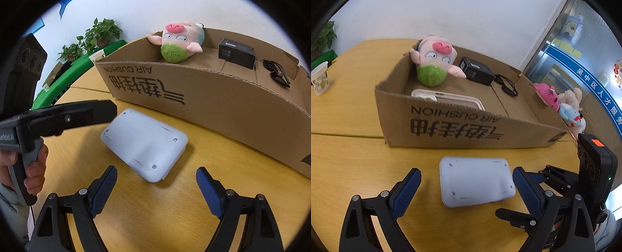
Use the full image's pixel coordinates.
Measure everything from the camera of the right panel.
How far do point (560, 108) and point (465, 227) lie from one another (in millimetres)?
712

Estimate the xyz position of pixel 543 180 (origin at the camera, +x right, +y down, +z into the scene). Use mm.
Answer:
(126, 75, 157)

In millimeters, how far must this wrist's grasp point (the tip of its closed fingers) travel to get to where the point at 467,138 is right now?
42

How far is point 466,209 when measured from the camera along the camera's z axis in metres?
0.135

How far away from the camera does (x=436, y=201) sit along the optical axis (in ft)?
0.423

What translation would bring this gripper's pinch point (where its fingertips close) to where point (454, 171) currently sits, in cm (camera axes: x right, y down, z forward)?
(-1.4, 1.0, 0.7)

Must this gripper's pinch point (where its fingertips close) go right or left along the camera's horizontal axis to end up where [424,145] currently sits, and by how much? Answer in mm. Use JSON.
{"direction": "left", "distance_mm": 57}

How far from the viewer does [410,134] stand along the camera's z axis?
12.8 centimetres

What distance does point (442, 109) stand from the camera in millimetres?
106

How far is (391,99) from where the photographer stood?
0.275 feet

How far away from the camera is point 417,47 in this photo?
0.212m

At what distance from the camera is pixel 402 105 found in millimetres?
91

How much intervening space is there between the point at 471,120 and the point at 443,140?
0.161 ft

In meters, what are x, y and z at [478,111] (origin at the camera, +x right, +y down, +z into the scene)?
(0.012, -0.023, 0.118)

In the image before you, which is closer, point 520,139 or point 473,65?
point 520,139

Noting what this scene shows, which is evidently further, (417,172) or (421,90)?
(421,90)

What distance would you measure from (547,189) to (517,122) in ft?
0.618

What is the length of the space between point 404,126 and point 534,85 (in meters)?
0.874

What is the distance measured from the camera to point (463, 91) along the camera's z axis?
28.3 cm

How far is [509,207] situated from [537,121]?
32.4cm

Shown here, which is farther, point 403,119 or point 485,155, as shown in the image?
point 485,155

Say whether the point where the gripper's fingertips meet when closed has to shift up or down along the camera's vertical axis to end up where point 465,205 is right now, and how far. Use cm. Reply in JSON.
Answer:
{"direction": "down", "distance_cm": 4.6}

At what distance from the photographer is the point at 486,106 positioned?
0.925 feet

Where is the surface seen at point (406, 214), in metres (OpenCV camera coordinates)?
(-0.071, 0.093, 0.104)

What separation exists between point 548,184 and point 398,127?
0.228 metres

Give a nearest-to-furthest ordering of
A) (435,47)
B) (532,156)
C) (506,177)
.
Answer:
(506,177), (435,47), (532,156)

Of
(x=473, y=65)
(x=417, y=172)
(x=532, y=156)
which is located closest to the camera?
(x=417, y=172)
